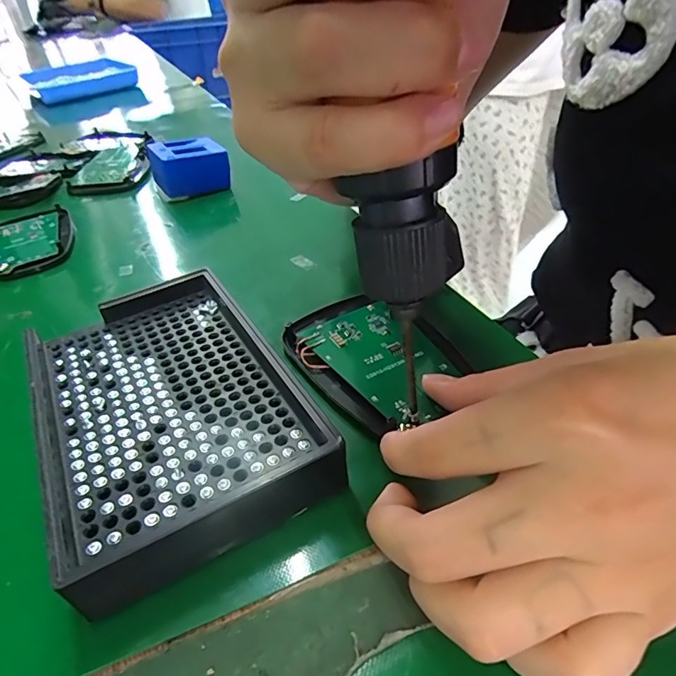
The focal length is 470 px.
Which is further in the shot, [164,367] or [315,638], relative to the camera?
[164,367]

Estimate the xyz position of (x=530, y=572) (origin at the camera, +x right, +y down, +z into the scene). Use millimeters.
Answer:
(44, 54, 107)

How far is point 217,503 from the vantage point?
13.3 cm

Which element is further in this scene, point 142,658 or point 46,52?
point 46,52

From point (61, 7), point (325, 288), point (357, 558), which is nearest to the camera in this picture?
point (357, 558)

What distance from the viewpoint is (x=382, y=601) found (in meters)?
0.130

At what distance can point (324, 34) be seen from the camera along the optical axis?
3.89 inches

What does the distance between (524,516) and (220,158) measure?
34.8 centimetres

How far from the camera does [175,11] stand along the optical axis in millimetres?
2043

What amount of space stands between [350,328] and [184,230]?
18.1cm

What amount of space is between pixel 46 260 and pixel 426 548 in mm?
307

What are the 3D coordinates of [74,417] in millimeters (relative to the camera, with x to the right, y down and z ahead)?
(-103, 31, 176)

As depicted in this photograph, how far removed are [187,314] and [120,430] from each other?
0.073m

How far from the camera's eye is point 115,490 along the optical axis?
14.8 centimetres

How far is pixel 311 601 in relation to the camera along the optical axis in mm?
132

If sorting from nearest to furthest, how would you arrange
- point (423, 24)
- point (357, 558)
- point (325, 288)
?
1. point (423, 24)
2. point (357, 558)
3. point (325, 288)

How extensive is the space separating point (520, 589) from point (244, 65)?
0.470ft

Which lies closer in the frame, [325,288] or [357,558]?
[357,558]

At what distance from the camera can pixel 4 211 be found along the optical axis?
38.0 centimetres

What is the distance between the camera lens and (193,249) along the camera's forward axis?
0.311 m

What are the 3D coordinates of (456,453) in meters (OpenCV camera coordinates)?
(0.032, 0.031, 0.126)

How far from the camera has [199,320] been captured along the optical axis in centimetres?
22.1

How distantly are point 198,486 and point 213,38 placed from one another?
1806 millimetres
